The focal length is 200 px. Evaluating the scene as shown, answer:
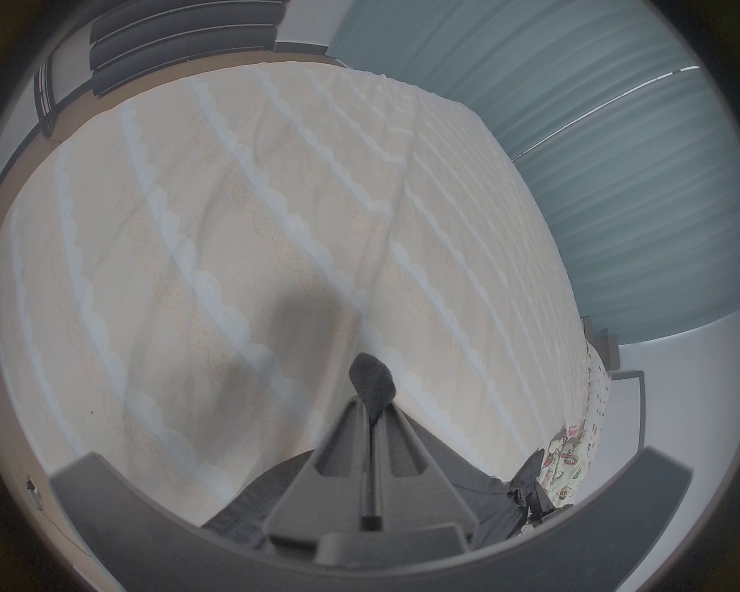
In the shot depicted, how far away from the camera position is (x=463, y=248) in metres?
0.239

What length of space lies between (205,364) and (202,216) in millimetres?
96

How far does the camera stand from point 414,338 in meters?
0.167

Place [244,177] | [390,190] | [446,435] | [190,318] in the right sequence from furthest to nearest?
[390,190], [446,435], [244,177], [190,318]

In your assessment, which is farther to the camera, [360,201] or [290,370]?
[360,201]

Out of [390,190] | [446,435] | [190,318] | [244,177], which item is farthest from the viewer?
[390,190]

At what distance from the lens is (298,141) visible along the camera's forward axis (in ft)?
0.516

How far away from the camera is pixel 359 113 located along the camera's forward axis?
0.699ft

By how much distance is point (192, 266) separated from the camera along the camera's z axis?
3.87 inches

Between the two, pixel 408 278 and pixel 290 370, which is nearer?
pixel 290 370

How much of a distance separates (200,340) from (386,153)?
26.0cm

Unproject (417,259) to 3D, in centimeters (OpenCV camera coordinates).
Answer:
(4.8, -3.6, 19.1)

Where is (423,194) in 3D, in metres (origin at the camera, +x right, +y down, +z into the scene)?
(0.067, -0.125, 0.226)

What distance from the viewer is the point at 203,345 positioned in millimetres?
94

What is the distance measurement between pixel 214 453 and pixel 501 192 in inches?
25.53

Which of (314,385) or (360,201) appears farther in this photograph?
(360,201)

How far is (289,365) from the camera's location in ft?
0.380

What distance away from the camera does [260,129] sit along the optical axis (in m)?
0.139

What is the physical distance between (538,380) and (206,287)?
1.665ft

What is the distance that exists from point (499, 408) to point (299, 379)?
10.11 inches

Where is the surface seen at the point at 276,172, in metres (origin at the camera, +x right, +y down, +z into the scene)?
(-0.076, -0.102, 0.141)

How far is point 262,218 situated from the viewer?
0.420 ft

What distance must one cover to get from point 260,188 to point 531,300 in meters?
0.482
